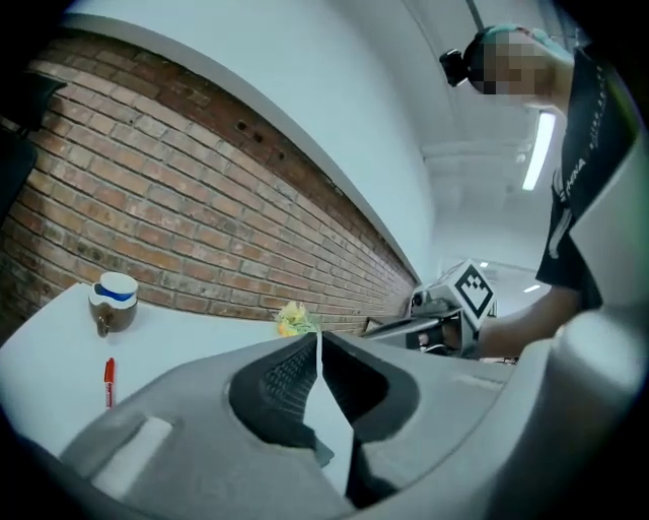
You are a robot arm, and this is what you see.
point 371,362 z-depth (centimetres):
6.2
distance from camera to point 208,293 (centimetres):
45.8
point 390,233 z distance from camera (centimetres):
107.4
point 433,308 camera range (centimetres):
16.4
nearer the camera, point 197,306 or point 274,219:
point 197,306
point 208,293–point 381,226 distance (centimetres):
105.4
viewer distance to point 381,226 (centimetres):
102.6
